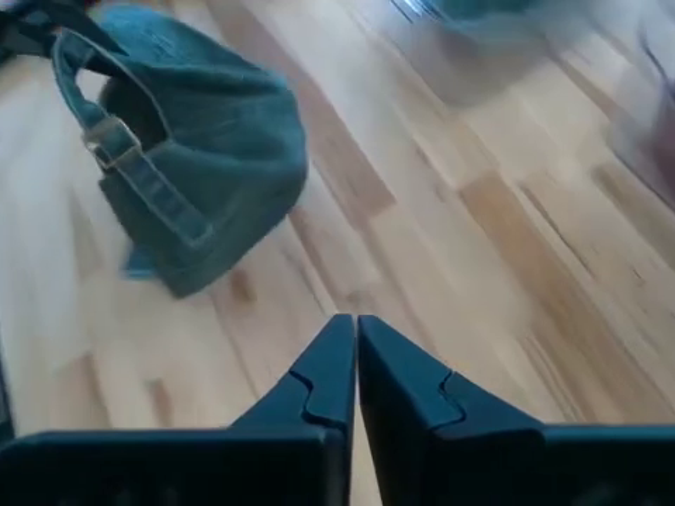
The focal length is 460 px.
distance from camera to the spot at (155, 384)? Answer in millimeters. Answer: 391 millimeters
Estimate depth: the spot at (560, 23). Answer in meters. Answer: 0.416 meters
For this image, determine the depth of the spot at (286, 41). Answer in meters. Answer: 0.481 meters
